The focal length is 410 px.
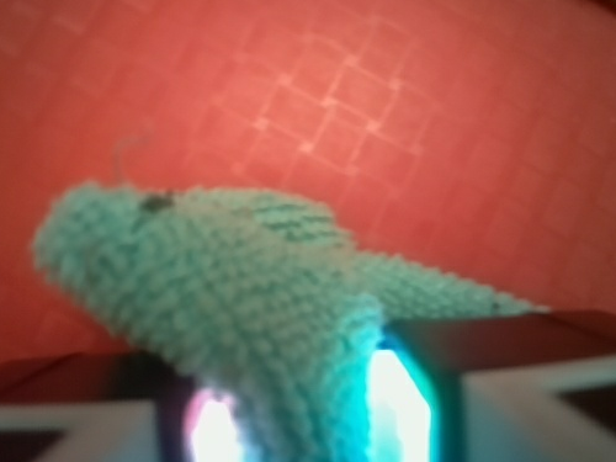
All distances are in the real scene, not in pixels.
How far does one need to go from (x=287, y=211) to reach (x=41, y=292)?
0.04m

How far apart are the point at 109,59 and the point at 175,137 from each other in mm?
17

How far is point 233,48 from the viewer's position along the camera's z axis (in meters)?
0.07

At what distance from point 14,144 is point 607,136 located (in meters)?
0.10

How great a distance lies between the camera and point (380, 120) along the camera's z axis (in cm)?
6.7

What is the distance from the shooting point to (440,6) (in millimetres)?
68

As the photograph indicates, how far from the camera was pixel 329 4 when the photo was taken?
67mm

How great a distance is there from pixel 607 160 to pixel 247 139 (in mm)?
64

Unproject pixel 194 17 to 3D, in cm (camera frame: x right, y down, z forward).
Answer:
(-1.9, -3.5, 6.5)

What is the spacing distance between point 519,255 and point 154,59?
69mm

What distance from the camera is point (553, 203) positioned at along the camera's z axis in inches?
2.72

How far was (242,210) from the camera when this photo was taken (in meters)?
0.06

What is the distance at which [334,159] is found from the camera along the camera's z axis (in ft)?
0.22

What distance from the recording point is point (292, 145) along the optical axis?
0.215ft

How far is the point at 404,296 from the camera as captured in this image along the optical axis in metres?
0.06

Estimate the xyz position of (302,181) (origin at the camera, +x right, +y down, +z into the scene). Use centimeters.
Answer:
(-0.1, -0.8, 6.5)

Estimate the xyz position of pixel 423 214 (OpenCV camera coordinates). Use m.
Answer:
(0.019, -0.003, 0.067)
